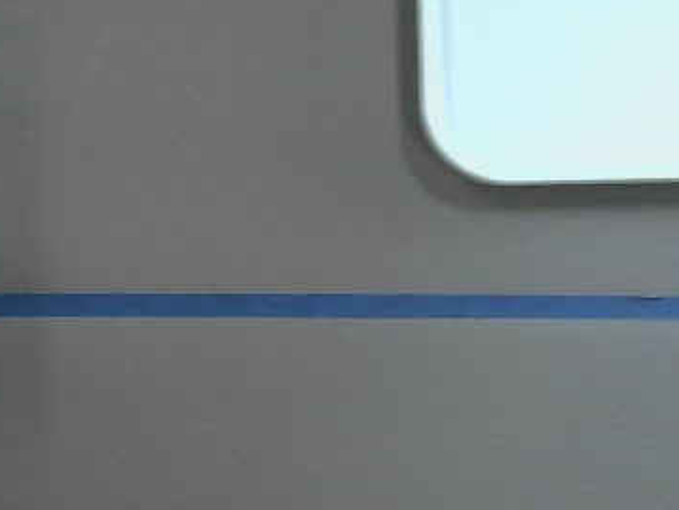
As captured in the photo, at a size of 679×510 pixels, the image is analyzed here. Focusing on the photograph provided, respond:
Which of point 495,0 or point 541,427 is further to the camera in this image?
point 495,0

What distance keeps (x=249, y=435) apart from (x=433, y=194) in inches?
4.87

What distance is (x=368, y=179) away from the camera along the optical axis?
36.8cm

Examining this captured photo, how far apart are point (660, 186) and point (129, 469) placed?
0.25 meters

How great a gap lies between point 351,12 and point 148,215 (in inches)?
4.75

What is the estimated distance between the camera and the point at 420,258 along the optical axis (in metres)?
0.36

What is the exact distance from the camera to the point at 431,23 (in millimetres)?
383

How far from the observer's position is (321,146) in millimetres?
369

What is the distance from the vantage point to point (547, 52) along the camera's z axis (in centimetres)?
38.4

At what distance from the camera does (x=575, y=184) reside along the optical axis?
0.38m

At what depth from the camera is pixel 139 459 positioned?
1.107ft

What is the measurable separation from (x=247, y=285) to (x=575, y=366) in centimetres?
13.7

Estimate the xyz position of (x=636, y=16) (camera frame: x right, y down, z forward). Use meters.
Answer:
(0.124, -0.100, 0.391)

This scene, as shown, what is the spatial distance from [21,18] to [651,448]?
0.31 meters

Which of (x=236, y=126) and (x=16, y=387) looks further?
(x=236, y=126)

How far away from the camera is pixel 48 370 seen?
1.117ft

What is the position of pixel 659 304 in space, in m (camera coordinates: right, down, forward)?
(0.130, 0.021, 0.370)

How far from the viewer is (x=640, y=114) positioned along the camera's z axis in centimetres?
38.2

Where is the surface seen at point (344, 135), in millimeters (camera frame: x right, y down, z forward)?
(2, -49, 370)

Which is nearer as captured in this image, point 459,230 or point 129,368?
point 129,368

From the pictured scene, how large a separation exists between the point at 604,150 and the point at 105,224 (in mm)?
207
